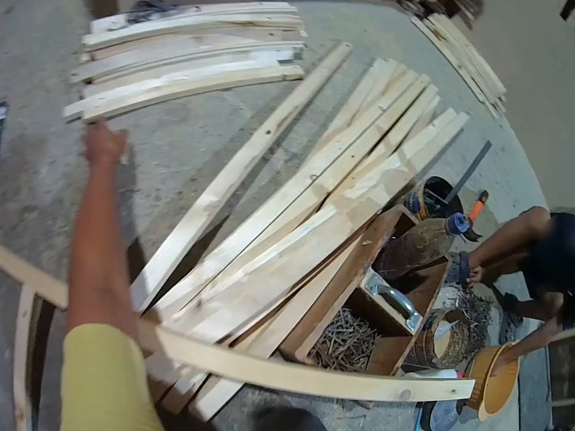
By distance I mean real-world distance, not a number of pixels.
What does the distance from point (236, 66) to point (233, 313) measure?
1.877 feet

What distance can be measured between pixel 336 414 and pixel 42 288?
59.7 cm

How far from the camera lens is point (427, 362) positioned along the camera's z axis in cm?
42.1

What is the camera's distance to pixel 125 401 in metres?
0.152

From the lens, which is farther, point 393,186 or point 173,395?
point 393,186

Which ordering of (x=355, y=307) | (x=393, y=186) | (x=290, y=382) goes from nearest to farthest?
(x=290, y=382), (x=355, y=307), (x=393, y=186)

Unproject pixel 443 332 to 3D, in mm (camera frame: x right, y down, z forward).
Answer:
(339, 245, 487)

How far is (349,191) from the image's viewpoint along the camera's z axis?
21.17 inches

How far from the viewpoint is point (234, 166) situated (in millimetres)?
485

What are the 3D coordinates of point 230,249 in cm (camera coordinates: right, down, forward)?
(-9.7, 5.8, 46.5)

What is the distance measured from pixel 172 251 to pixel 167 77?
0.420m

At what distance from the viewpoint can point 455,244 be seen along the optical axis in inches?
25.92

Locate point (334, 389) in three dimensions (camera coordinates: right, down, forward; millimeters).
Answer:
(75, 251, 341)

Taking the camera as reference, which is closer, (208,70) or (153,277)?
(153,277)

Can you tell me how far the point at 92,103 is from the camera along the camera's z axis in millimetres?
480

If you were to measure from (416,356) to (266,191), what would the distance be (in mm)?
448

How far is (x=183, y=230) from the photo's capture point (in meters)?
0.420

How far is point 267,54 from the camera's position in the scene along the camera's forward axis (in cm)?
65.0

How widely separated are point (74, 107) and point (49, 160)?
0.475 feet

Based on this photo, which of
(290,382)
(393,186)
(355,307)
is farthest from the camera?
(393,186)

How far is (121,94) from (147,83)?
0.067m

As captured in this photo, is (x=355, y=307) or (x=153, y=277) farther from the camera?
(x=355, y=307)

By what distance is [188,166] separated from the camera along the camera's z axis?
0.527m
